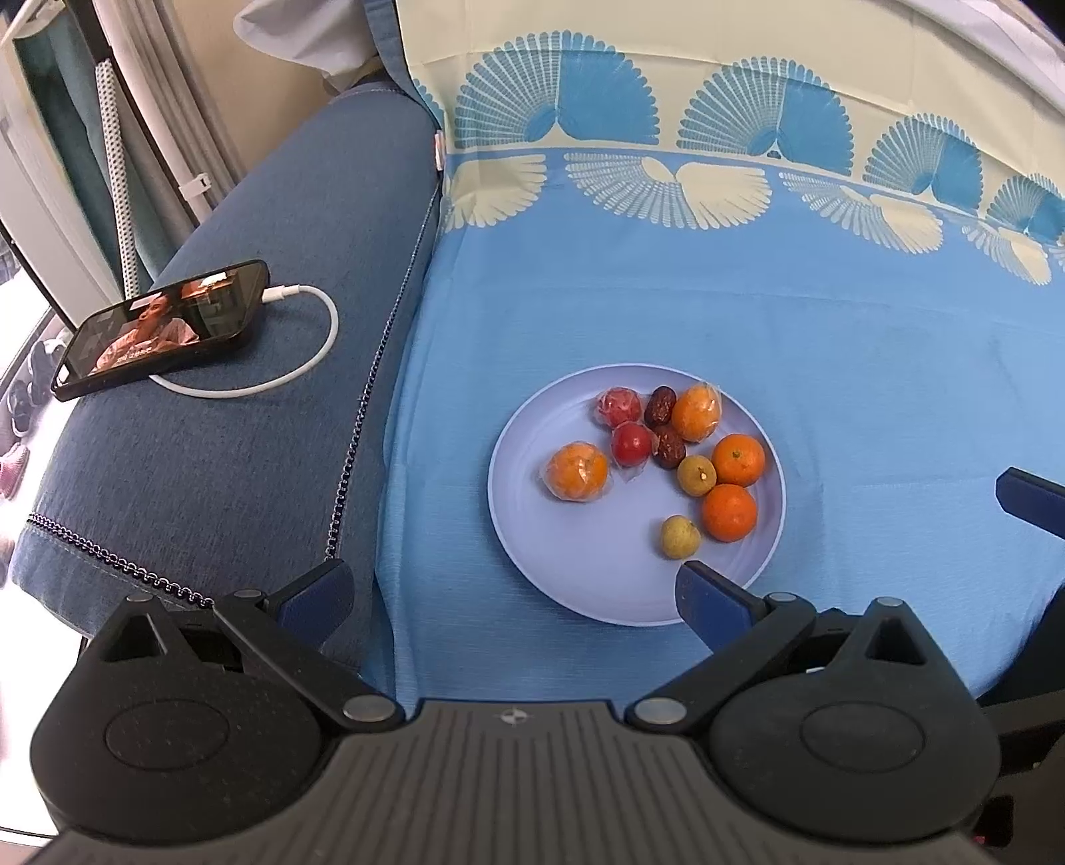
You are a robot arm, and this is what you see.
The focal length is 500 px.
[request] If the phone slid sideways at a constant speed, which way, right or left, would get it out of the photo later?
[reply] Right.
[request] From the camera's view, to catch the red tomato near x=631, y=444 before it topples sideways into the phone, put the support on its right or left side?
[reply] Left.
[request] When adding a border on one side to centre the patterned cloth near x=799, y=300, which side gets the border, right or left?
[reply] Right.
